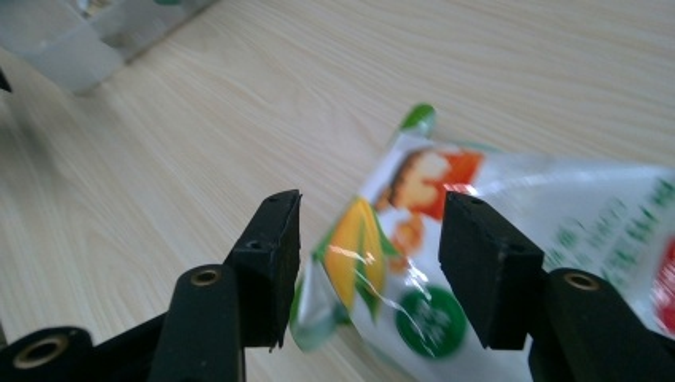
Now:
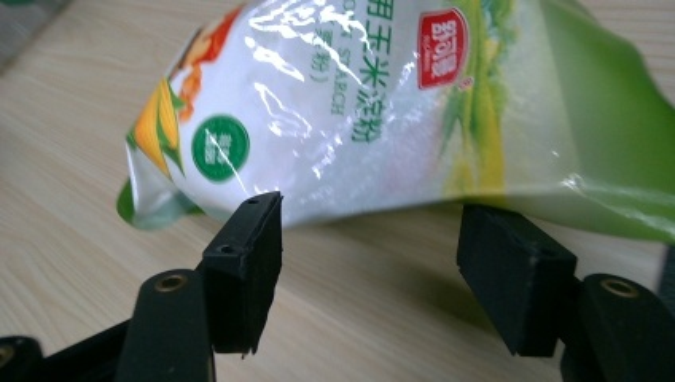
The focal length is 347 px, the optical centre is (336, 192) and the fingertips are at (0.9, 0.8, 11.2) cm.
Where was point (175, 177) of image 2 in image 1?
[360, 318]
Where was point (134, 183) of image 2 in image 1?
[304, 295]
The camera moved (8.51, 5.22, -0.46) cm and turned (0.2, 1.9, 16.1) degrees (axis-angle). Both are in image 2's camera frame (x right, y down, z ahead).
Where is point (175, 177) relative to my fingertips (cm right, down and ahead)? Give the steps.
Same point in image 1: (360, 318)
Lens distortion: small
Corrected for the turn = (360, 318) rotated by (-0.2, -1.9, -16.1) degrees = (383, 309)
Shift in x = 383 − 175 = 208 px
Pixels from centre = 383 − 336 = 47 px
Depth = (focal length × move right − pixels from centre × move ahead) / shift = (347 × 8.51 − 47 × (-0.46)) / 208 = (2952.97 − (-21.62)) / 208 = 2974.59 / 208 = 14.3 cm
Right of the camera = (x − centre x) × depth / focal length = (175 − 336) × 14.3 / 347 = -6.6 cm
Down from the camera = (y − centre y) × depth / focal length = (177 − 192) × 14.3 / 347 = -0.6 cm
Offset = (right, down, depth) − fingertips = (-6.6, -0.6, 14.3) − (0.9, 0.8, 11.2) = (-7.5, -1.4, 3.1) cm
Would the fingertips close on that exact spot? no
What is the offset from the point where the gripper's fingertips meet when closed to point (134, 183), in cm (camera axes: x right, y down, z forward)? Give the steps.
Same point in image 1: (304, 295)
Lens distortion: small
Corrected for the turn = (304, 295) rotated by (-0.2, -1.9, -16.1) degrees = (323, 303)
Shift in x = 323 − 134 = 189 px
Pixels from centre = 323 − 336 = -13 px
Depth = (focal length × move right − pixels from centre × move ahead) / shift = (347 × 8.51 − (-13) × (-0.46)) / 189 = (2952.97 − 5.98) / 189 = 2946.99 / 189 = 15.6 cm
Right of the camera = (x − centre x) × depth / focal length = (134 − 336) × 15.6 / 347 = -9.1 cm
Down from the camera = (y − centre y) × depth / focal length = (183 − 192) × 15.6 / 347 = -0.4 cm
Offset = (right, down, depth) − fingertips = (-9.1, -0.4, 15.6) − (0.9, 0.8, 11.2) = (-10.0, -1.2, 4.4) cm
Would the fingertips close on that exact spot? no
